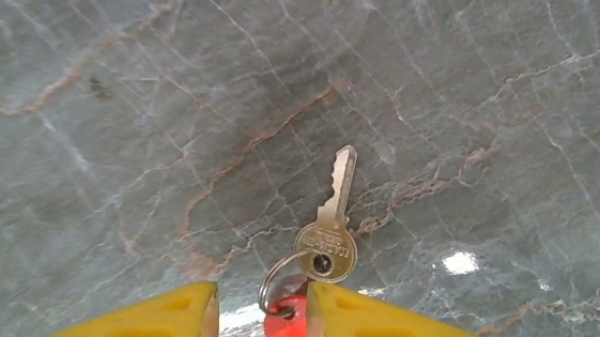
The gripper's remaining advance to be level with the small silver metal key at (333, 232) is 2.8 centimeters.
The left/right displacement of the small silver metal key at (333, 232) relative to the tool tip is 2.0 centimeters right.
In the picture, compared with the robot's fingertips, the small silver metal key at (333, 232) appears higher.
